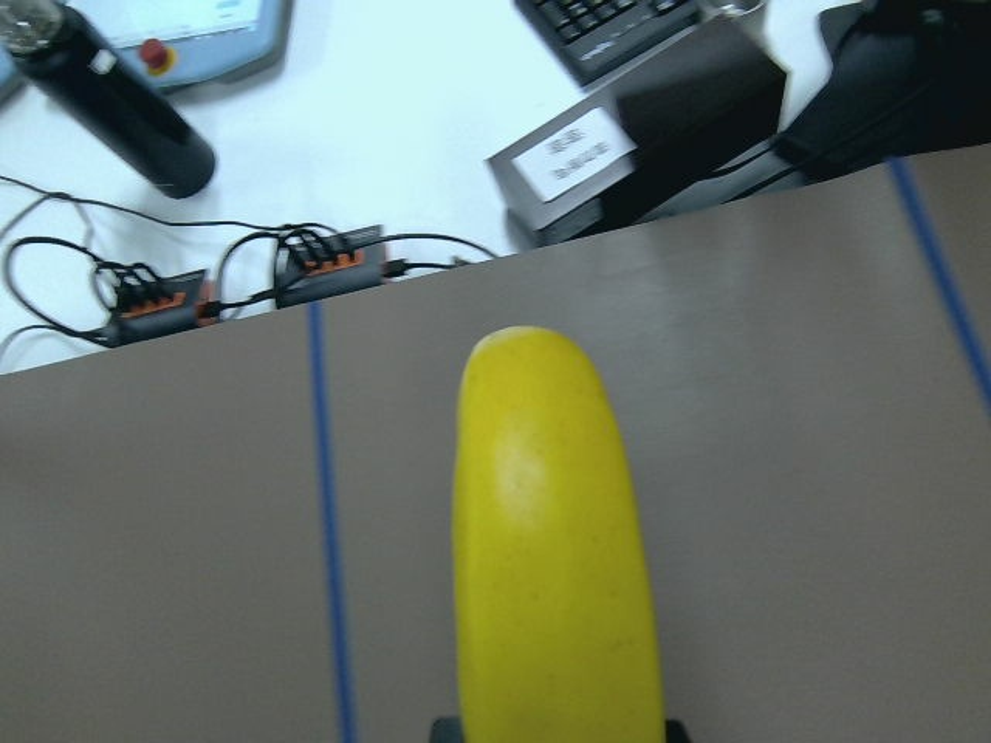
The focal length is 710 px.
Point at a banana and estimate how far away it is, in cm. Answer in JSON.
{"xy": [559, 658], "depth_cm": 12.3}
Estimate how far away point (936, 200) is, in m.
0.445
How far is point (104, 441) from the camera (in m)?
0.501
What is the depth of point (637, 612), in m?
0.128
